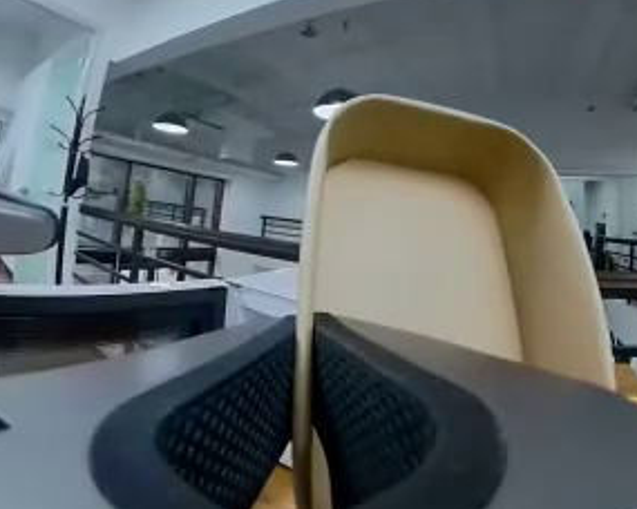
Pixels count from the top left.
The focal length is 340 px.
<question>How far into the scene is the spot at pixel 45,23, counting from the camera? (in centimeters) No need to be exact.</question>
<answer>Around 173 cm.</answer>
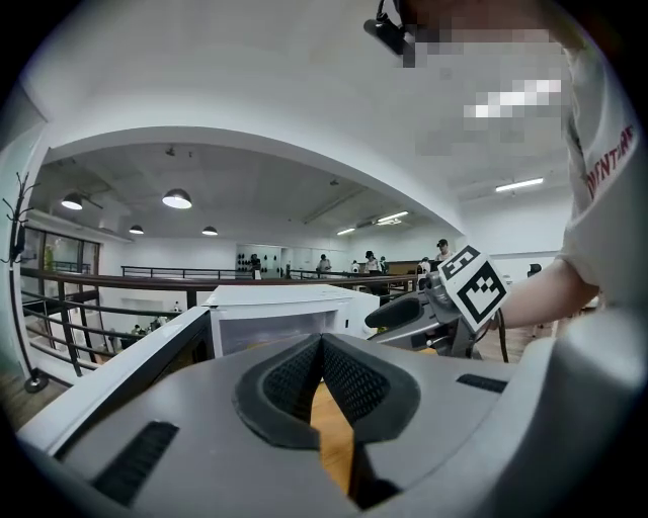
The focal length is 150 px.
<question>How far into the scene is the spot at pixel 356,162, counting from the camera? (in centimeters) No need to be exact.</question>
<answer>Around 150 cm.</answer>
